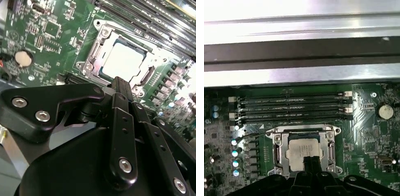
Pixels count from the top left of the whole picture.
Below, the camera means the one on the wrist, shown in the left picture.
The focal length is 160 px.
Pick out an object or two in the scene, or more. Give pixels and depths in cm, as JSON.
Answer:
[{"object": "cpu", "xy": [122, 61], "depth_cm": 19.9}]

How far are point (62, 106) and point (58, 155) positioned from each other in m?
0.03

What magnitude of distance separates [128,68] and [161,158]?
14.4 cm

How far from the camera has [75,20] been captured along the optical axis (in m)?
0.19

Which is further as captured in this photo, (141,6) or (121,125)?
(141,6)

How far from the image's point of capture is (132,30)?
0.18 meters

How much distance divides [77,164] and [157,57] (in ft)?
0.57

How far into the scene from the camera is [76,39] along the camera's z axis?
19.7 cm

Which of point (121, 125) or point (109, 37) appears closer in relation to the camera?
point (121, 125)

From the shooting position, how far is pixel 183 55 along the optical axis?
0.20 metres

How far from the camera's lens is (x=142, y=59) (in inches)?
7.72

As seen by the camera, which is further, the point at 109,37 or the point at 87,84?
the point at 109,37

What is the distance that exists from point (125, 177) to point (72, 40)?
0.576 ft

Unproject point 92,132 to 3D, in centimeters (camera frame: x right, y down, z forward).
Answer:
(-0.3, 1.8, 8.5)

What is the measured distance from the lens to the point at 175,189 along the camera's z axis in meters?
0.06

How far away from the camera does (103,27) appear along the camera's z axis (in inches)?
7.24

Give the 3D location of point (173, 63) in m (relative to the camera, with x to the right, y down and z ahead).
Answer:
(0.099, -0.045, 0.204)

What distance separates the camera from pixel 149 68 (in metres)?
0.21
